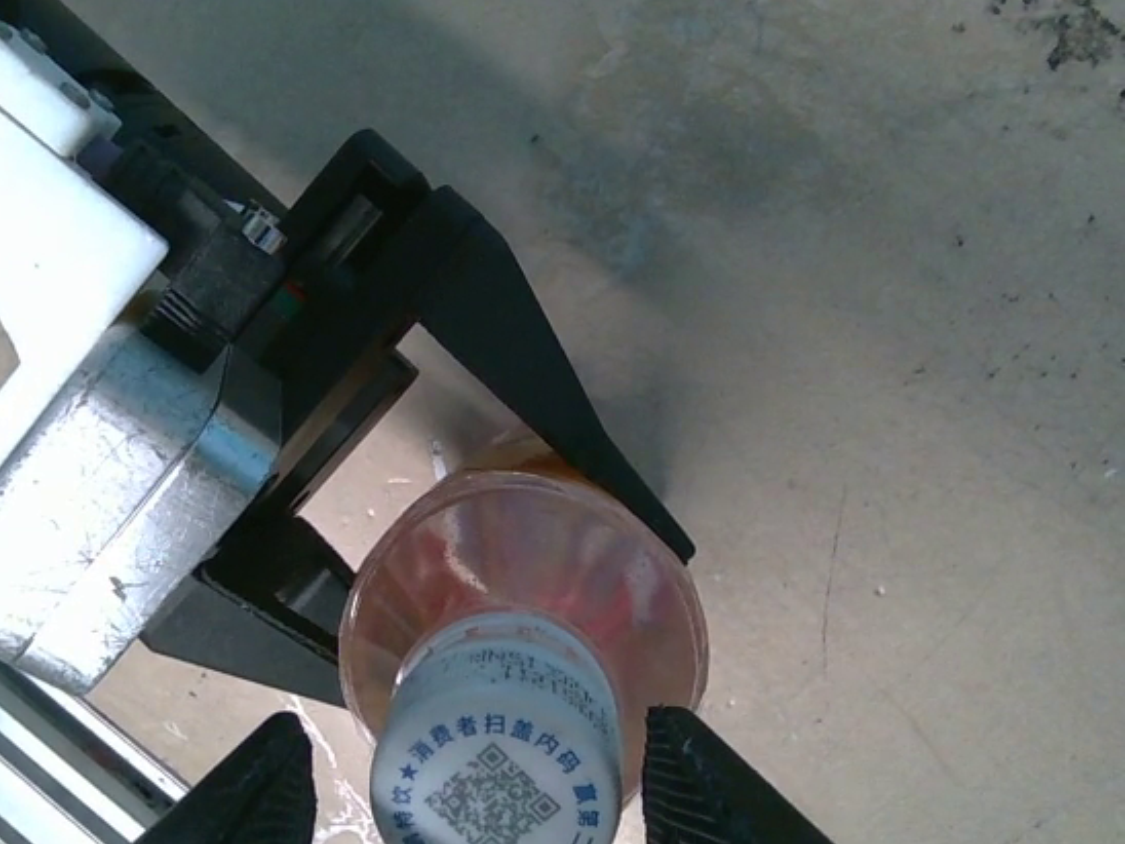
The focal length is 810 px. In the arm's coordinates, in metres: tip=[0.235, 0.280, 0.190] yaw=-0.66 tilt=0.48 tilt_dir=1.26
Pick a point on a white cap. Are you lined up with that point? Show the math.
White cap: pixel (497, 791)
Where the gripper would land: (480, 752)
Gap right in the picture ≈ 0.003 m
Gap up in the picture ≈ -0.004 m
Picture right, in the arm's axes = (cos(yaw), sin(yaw)) = (cos(-0.66), sin(-0.66)) = (0.790, -0.613)
Picture up, in the arm's axes = (-sin(yaw), cos(yaw)) = (0.613, 0.790)
Move = gap right · picture right + gap up · picture up = 0.003 · (0.790, -0.613) + (-0.004) · (0.613, 0.790) = (0.000, -0.005) m
Goal = tip + move = (0.235, 0.280) + (0.000, -0.005) = (0.235, 0.275) m
Length of the move = √(0.000² + (-0.005)²) = 0.005 m
Lined up (within 0.02 m)? 0.005 < 0.02, so yes
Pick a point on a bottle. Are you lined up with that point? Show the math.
Bottle: pixel (520, 621)
Where the gripper would land: (480, 752)
Gap right in the picture ≈ 0.004 m
Gap up in the picture ≈ 0.013 m
Picture right, in the arm's axes = (cos(yaw), sin(yaw)) = (cos(-0.66), sin(-0.66)) = (0.790, -0.613)
Picture up, in the arm's axes = (-sin(yaw), cos(yaw)) = (0.613, 0.790)
Move = gap right · picture right + gap up · picture up = 0.004 · (0.790, -0.613) + 0.013 · (0.613, 0.790) = (0.011, 0.008) m
Goal = tip + move = (0.235, 0.280) + (0.011, 0.008) = (0.246, 0.288) m
Length of the move = √(0.011² + 0.008²) = 0.014 m
Lined up (within 0.02 m)? 0.014 < 0.02, so yes
